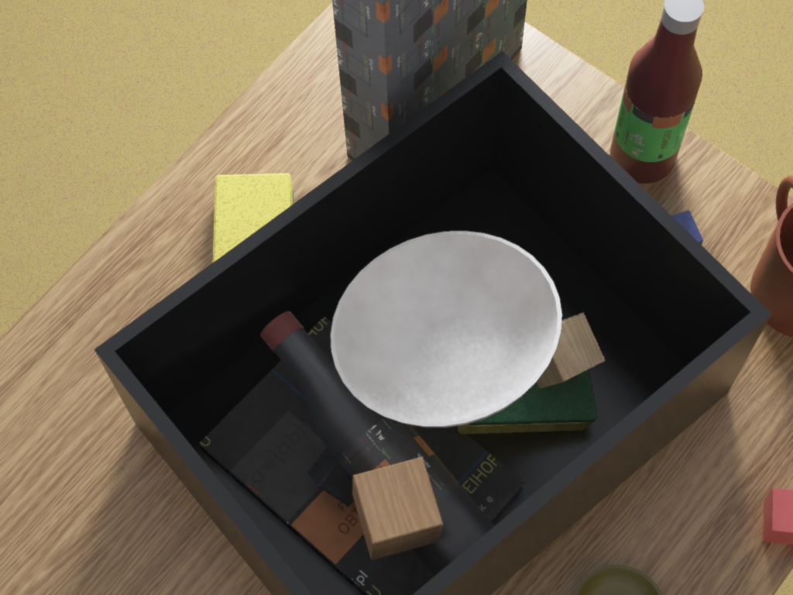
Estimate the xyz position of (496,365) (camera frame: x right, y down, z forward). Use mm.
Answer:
(77, 52, 1130)

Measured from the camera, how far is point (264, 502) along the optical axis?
1.187 metres

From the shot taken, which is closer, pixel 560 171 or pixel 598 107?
pixel 560 171

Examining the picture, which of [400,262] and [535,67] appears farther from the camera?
[535,67]

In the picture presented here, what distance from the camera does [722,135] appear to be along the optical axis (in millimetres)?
2280

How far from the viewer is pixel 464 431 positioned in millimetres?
1184

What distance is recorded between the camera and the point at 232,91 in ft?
7.638

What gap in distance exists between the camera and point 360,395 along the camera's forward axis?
108.9 cm

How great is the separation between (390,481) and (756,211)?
1.541 ft

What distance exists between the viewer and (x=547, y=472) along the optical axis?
3.970 feet

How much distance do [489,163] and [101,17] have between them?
1261 mm

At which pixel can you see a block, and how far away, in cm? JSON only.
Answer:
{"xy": [396, 508], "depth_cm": 103.0}

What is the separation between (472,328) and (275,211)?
0.750 ft

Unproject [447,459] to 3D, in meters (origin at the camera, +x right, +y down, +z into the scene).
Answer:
(0.042, 0.132, 1.198)

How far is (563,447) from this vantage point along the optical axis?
1218mm

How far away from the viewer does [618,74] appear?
2.328 metres

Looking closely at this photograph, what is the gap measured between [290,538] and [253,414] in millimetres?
107

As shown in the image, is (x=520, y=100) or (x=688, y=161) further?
(x=688, y=161)
